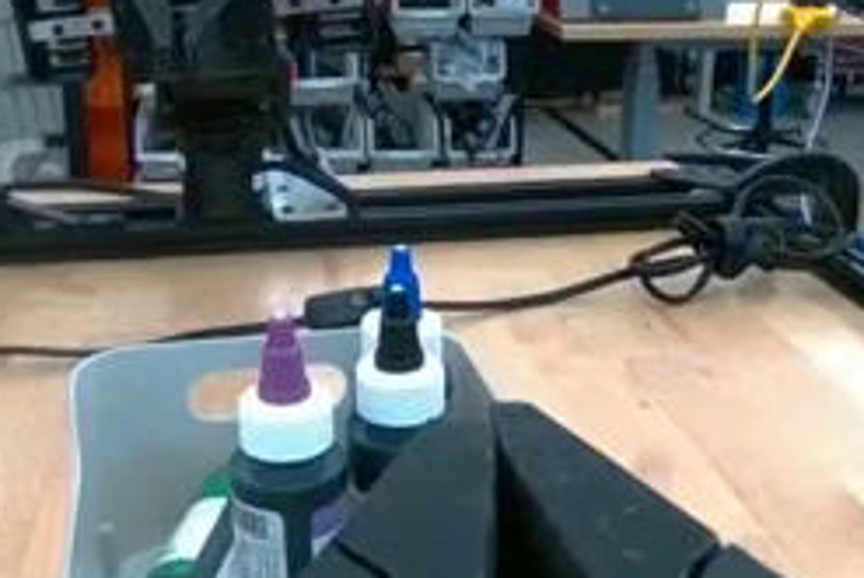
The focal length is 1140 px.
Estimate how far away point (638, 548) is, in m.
0.075
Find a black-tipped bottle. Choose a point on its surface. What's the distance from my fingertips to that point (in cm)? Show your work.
Where the fingertips would meet: at (488, 447), depth ≈ 10.9 cm
Black-tipped bottle: at (397, 373), depth ≈ 34.4 cm
Forward = object depth - fingertip depth = 34.4 - 10.9 = 23.5 cm
Right of the fingertips ≈ -0.5 cm
Down from the fingertips ≈ 1.8 cm
Total distance = √(forward² + right² + down²) = √(23.5² + (-0.5)² + 1.8²) = 23.6 cm
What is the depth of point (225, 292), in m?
0.687
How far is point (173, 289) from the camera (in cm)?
68.8
